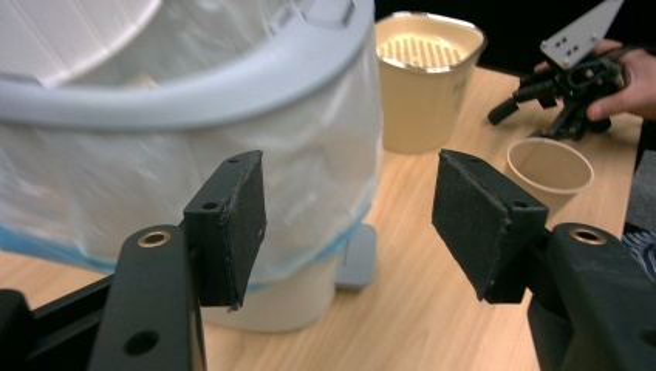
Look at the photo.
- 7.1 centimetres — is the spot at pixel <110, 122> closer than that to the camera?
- no
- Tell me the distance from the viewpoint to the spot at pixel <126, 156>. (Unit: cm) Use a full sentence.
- The z-distance from the camera to the spot at pixel <126, 156> is 12.1 centimetres.
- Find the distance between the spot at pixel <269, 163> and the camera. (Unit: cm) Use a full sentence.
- The camera sees the spot at pixel <269, 163> at a depth of 13.9 centimetres.
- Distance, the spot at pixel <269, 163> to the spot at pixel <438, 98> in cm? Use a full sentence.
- The actual distance between the spot at pixel <269, 163> and the spot at pixel <438, 98> is close to 30.5 centimetres.
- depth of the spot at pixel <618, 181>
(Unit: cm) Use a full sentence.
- The spot at pixel <618, 181> has a depth from the camera of 40.8 centimetres.
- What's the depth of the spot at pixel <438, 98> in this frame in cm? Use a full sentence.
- The estimated depth of the spot at pixel <438, 98> from the camera is 38.7 centimetres.
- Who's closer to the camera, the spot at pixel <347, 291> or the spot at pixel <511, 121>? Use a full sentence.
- Of the spot at pixel <347, 291> and the spot at pixel <511, 121>, the camera is closer to the spot at pixel <347, 291>.
